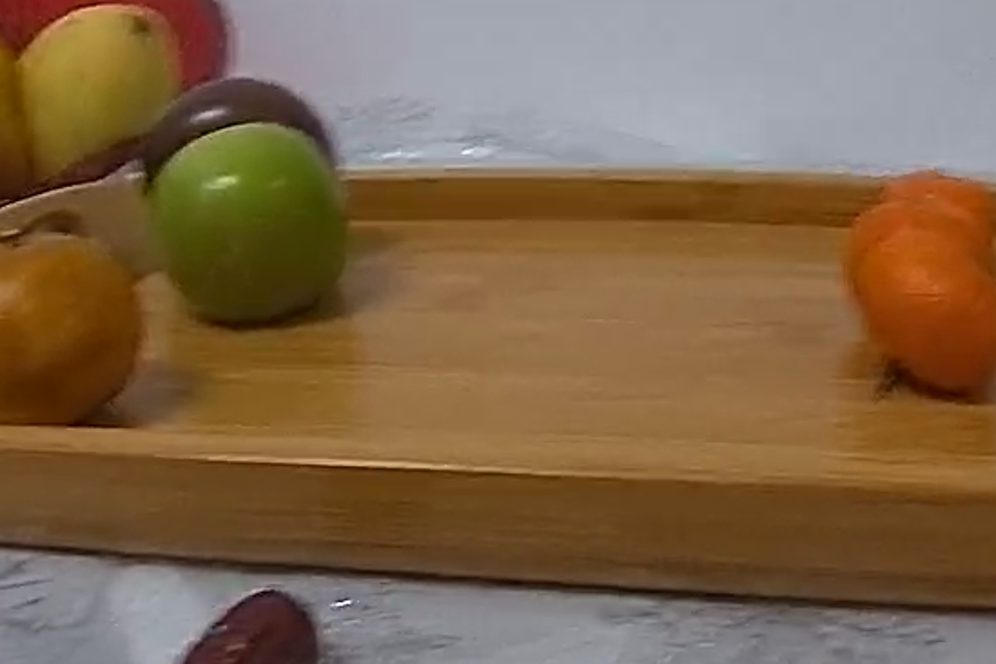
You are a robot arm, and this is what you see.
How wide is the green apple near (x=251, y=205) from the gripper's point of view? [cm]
approximately 5.5 centimetres

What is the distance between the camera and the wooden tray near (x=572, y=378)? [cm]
approximately 33.9 centimetres

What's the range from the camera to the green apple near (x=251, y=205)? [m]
approximately 0.377 metres

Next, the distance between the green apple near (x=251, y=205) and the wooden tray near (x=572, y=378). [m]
approximately 0.107 metres

